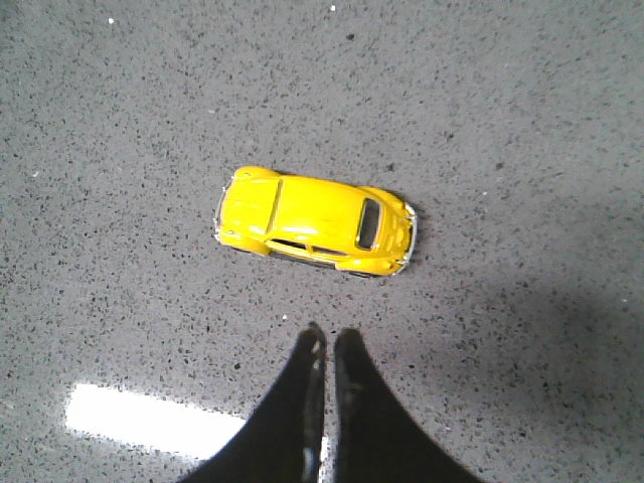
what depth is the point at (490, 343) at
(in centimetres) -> 25.6 centimetres
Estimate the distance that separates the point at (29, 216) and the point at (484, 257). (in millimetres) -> 279 millimetres
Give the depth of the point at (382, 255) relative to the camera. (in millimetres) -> 256 millimetres
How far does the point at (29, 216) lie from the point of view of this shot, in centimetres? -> 31.6 centimetres
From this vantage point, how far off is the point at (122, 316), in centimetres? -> 29.1 centimetres
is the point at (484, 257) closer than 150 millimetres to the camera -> No
